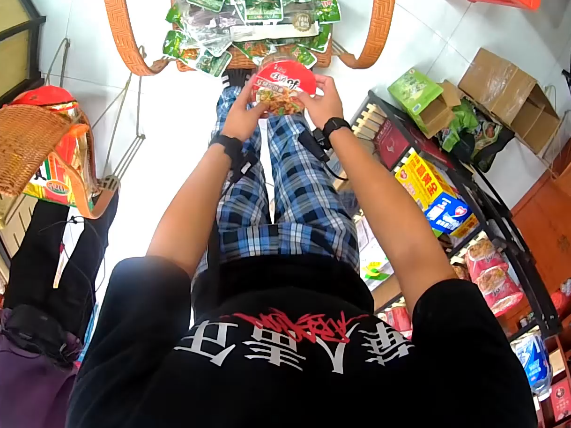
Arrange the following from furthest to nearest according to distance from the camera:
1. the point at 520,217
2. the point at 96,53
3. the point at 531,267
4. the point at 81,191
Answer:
1. the point at 520,217
2. the point at 96,53
3. the point at 531,267
4. the point at 81,191

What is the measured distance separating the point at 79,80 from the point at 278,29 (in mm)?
1017

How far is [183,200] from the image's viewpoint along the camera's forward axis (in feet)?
1.382

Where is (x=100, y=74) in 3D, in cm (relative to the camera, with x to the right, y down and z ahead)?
(-79.2, -60.9, 95.3)

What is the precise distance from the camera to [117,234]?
140.0 centimetres

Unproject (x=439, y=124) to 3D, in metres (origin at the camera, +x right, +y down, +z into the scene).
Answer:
(0.659, -0.379, 1.060)

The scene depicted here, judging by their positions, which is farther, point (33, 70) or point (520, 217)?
point (520, 217)

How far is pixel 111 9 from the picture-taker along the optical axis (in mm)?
350

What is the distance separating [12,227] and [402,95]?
198.3 centimetres

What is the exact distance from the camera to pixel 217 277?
51.4 centimetres

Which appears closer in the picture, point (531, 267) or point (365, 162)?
point (365, 162)

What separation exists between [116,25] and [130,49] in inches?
2.55

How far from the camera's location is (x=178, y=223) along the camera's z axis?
0.403 meters

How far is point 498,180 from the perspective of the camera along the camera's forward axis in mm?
1388

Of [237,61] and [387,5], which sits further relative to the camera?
[237,61]

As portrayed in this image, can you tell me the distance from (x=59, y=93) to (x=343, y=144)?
75.9cm

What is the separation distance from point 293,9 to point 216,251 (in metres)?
0.577

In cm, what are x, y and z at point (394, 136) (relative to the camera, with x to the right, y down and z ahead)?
(47.8, -33.9, 116.8)

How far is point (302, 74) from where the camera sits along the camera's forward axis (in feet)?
1.813

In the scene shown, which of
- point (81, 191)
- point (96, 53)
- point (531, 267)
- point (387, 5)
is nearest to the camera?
point (387, 5)

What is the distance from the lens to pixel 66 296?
0.823m

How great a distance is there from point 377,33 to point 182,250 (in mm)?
524

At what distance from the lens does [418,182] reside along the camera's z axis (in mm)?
839
